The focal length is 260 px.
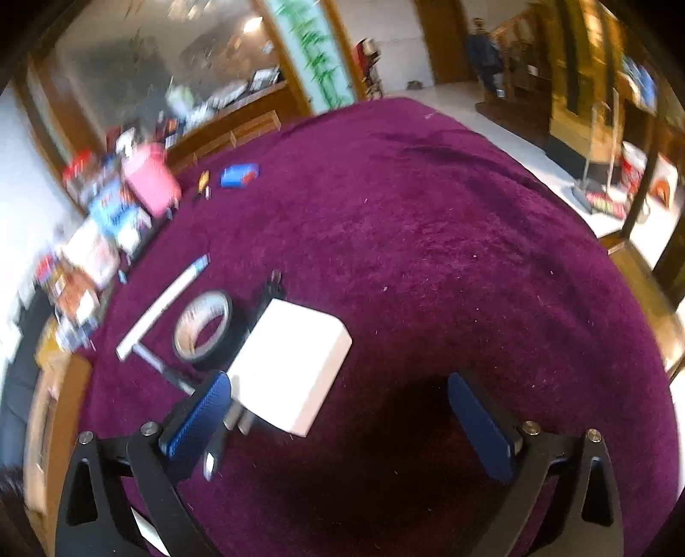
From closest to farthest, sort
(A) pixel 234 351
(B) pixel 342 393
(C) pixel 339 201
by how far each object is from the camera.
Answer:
(B) pixel 342 393, (A) pixel 234 351, (C) pixel 339 201

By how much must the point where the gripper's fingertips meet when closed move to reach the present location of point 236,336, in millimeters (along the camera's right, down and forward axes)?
(-66, -10, 29)

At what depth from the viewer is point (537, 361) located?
3.93 inches

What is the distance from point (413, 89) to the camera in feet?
10.374

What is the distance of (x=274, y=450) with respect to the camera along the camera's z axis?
116 millimetres

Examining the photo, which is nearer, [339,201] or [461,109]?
[339,201]

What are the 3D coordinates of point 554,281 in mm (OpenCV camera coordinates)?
(127, -8, 115)

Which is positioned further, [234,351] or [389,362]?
[234,351]

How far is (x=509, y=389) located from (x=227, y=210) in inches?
13.41

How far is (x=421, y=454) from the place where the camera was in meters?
0.096

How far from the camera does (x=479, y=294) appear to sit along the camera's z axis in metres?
0.133

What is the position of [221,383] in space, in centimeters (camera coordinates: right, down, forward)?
(-4.8, 3.6, 9.7)

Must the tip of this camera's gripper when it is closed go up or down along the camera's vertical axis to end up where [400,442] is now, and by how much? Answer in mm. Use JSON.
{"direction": "down", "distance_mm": 30}

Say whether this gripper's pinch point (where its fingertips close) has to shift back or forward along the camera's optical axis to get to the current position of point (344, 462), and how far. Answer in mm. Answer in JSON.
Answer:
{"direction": "back", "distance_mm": 25}

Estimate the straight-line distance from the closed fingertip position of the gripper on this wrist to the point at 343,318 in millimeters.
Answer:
34

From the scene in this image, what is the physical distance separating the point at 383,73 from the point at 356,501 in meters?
4.588

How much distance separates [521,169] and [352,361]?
0.225 metres

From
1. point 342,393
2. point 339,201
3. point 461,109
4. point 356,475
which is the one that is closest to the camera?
point 356,475

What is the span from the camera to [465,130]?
0.253m

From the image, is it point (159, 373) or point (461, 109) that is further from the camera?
point (461, 109)

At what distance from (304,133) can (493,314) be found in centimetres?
45.2

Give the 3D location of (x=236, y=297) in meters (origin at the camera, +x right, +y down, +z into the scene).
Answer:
(-0.080, 0.002, 0.196)

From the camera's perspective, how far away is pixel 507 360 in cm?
10.7

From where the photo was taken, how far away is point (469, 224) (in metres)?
0.167

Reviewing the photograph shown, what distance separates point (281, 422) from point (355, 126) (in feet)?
1.393

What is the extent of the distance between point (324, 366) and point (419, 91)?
4537mm

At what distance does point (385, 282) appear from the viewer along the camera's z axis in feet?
0.526
